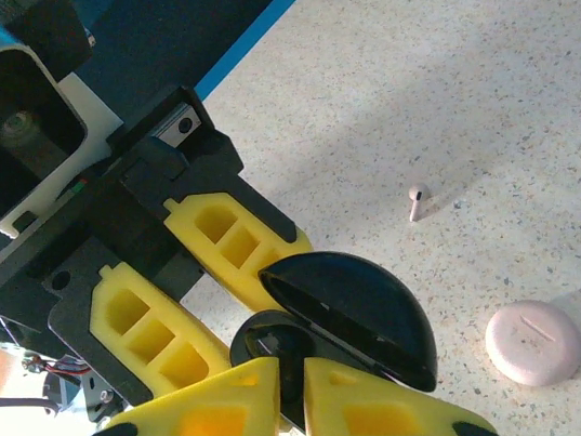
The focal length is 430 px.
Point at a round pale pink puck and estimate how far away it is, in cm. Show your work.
Position in the image: (532, 338)
Opposite edges: (534, 301), (534, 385)
Apparent span = 385 - 301 = 84 px
True span ≈ 4.7 cm
Depth = focal length · true span / apparent span = 430 · 4.7 / 84 = 24.1 cm
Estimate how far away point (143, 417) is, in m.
0.07
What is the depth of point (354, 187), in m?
0.40
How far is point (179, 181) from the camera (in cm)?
12.7
